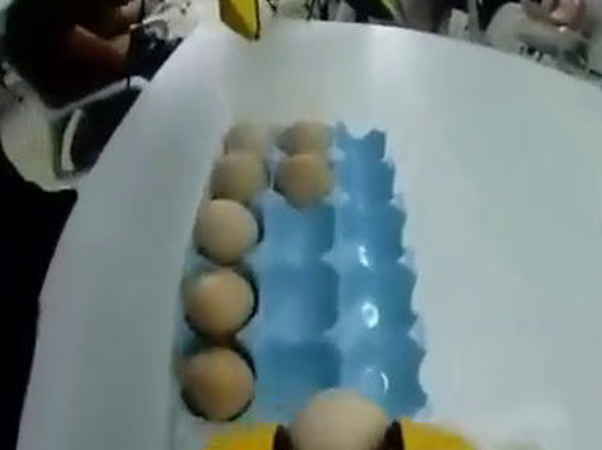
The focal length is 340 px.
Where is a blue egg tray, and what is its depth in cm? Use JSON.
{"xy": [331, 323], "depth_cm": 18.8}
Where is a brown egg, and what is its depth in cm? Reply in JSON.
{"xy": [217, 295], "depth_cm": 17.3}
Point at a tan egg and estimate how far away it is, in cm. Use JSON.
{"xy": [339, 431], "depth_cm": 10.4}
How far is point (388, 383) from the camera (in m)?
0.182
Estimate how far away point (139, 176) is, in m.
0.276
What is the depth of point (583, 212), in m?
0.306
